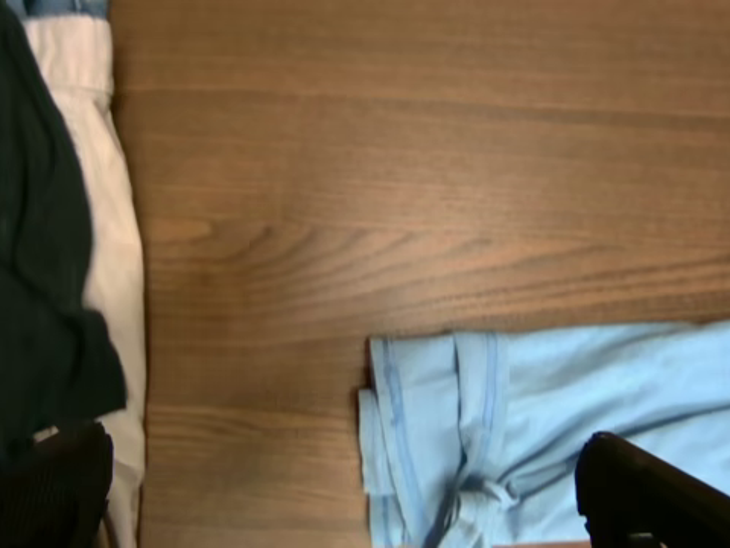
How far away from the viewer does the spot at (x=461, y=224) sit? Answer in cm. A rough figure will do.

That's 34 cm.

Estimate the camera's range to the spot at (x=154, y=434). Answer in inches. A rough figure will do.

Somewhere near 13 in.

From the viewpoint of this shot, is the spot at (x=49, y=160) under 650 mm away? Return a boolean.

True

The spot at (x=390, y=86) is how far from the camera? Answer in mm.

It's roughly 334 mm from the lens.

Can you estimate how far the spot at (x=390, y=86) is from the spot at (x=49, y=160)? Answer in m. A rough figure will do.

approx 0.22 m

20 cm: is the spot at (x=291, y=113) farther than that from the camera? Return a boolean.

True

